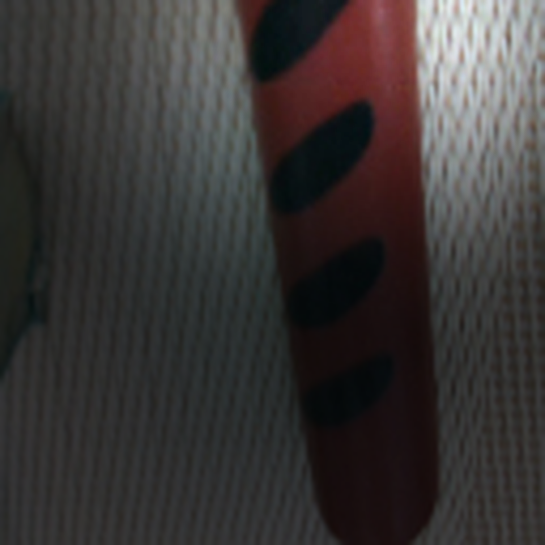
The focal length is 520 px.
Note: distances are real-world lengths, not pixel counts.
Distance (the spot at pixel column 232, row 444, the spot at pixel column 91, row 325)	0.03 meters
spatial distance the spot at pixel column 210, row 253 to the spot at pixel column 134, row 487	0.04 meters
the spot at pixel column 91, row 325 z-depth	0.09 meters
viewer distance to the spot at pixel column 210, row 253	0.09 meters
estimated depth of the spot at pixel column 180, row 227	0.08 meters
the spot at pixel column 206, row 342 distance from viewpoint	0.09 meters
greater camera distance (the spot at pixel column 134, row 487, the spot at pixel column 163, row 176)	The spot at pixel column 134, row 487
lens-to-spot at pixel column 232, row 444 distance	0.10 meters
